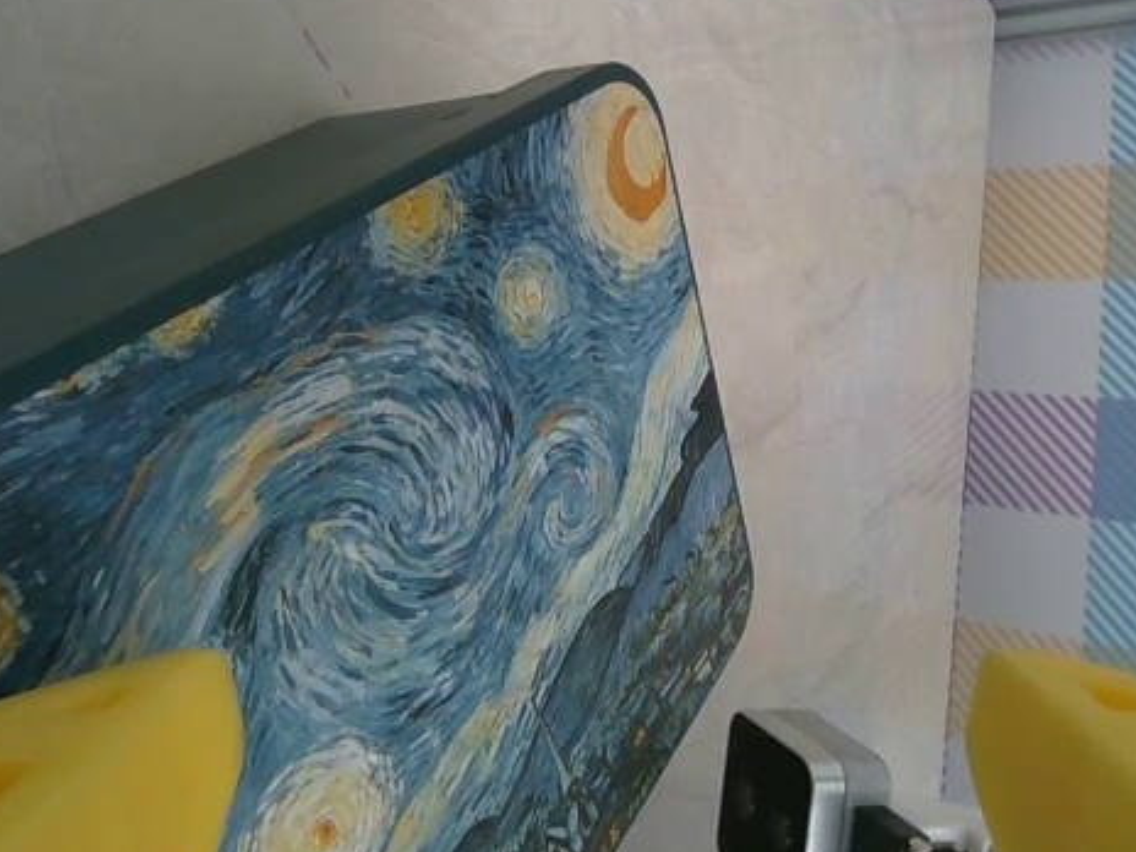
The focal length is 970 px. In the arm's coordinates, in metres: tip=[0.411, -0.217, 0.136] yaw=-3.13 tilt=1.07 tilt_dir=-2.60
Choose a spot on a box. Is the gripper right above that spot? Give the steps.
Box: pixel (366, 459)
Spot straight below the gripper: (317, 636)
Error right in the picture ≈ 0.008 m
Error up in the picture ≈ 0.020 m
Picture right, in the arm's axes = (cos(yaw), sin(yaw)) = (cos(-3.13), sin(-3.13)) = (-1.000, -0.012)
Picture up, in the arm's axes = (-sin(yaw), cos(yaw)) = (0.012, -1.000)
Move = error right × picture right + error up × picture up = 0.008 × (-1.000, -0.012) + 0.020 × (0.012, -1.000) = (-0.008, -0.020) m
Target = tip + move = (0.411, -0.217) + (-0.008, -0.020) = (0.403, -0.237) m
Distance to move = √((-0.008)² + (-0.020)²) = 0.022 m
Lined up (within 0.02 m)? 0.022 ≥ 0.02, so no
